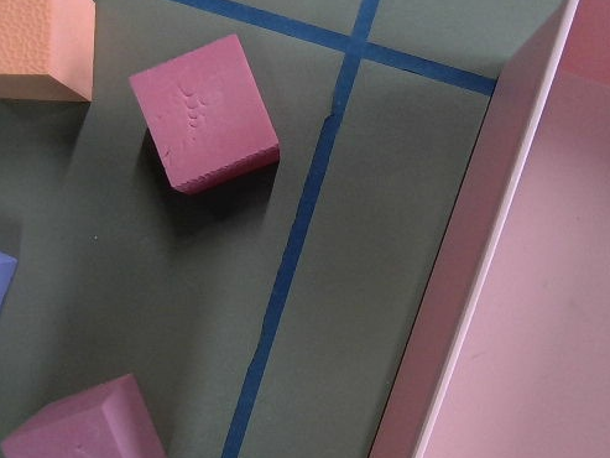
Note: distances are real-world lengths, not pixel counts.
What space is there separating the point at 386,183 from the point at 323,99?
0.210 ft

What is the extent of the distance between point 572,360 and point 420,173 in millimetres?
147

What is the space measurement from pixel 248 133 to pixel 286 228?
7.8 cm

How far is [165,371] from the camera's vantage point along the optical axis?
0.351 m

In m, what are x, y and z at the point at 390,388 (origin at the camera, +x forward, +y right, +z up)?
(0.354, 0.053, -0.098)

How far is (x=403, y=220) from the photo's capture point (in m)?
0.353

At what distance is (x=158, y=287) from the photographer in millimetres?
350

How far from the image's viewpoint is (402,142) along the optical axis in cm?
35.2

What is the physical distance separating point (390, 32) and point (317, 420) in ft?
0.791

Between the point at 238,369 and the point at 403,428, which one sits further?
the point at 238,369

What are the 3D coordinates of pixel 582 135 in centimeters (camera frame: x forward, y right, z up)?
(35.4, 16.6, 5.6)

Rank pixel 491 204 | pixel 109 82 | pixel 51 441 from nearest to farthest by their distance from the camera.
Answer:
pixel 491 204, pixel 51 441, pixel 109 82

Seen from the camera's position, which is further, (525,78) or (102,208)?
(102,208)

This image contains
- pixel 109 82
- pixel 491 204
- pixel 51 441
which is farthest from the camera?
pixel 109 82

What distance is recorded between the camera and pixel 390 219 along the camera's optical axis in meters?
0.353

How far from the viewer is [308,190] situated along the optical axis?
13.83 inches

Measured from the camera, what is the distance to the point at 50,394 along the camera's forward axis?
1.145ft

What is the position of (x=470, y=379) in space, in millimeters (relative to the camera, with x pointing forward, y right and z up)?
(354, 102, -92)

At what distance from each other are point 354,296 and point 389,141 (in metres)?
0.097

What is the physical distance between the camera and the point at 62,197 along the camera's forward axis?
1.139ft

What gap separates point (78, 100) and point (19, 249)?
99 millimetres

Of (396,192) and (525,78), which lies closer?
(525,78)

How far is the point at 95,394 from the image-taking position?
0.325 metres
